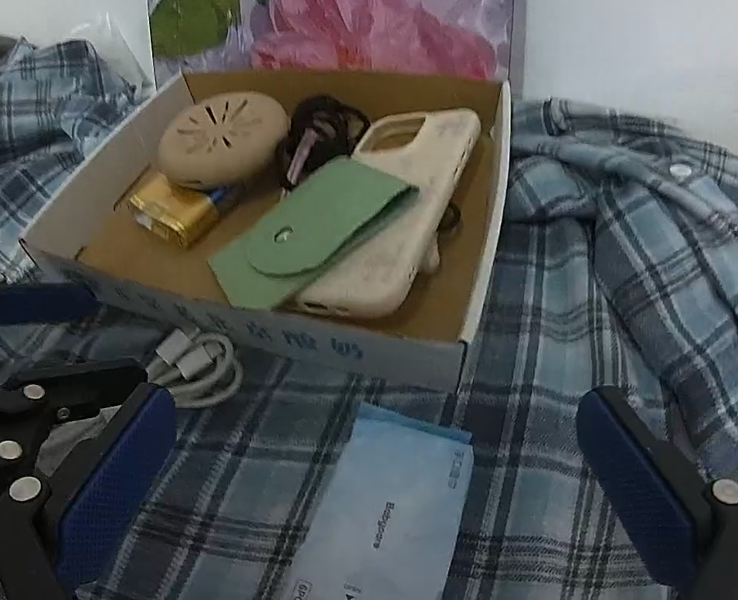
Q: How far do you reckon the light blue wipes packet at (x=383, y=539) is from the shirt at (x=685, y=276)? Answer in a sentence.
A: distance from the light blue wipes packet at (x=383, y=539) to the shirt at (x=685, y=276) is roughly 6.5 inches
Q: Estimate how far from the lens the shirt at (x=685, y=276) is. Answer in a sentence.
A: The distance between the lens and the shirt at (x=685, y=276) is 7.1 inches.
Q: Tell me how far into the scene the phone case at (x=414, y=214) sits, measured from the camera. Answer in a sentence.
A: Measured from the camera, the phone case at (x=414, y=214) is 8.2 inches away.
Q: What's the distance to the box at (x=298, y=346) from the camera position? Answer in a sentence.
A: Seen from the camera, the box at (x=298, y=346) lies at a depth of 7.4 inches.
